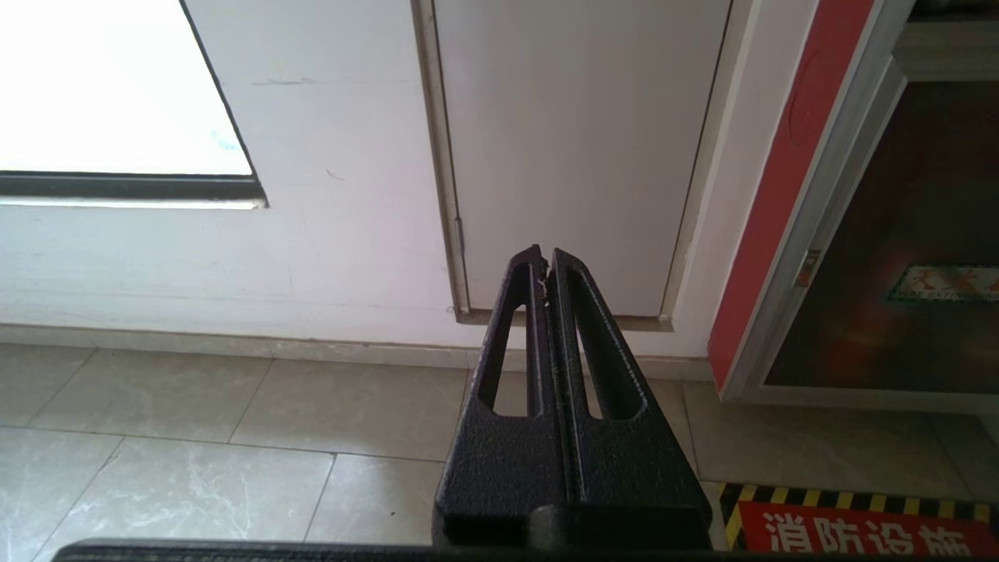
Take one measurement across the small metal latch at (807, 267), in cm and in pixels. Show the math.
Actual size ≈ 7.5 cm
Edges: (801, 287), (814, 249)
Apparent size = √((814 - 801)² + (287 - 249)²) = 40 px
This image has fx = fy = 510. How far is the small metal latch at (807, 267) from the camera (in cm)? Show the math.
Depth = focal length × actual size / apparent size = 510 × 7.5 / 40 = 95.6 cm
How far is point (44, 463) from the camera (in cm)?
132.6
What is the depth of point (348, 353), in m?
1.47
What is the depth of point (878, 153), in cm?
75.9
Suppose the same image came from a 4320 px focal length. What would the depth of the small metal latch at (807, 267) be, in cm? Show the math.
Depth = focal length × actual size / apparent size = 4320 × 7.5 / 40 = 810.0 cm
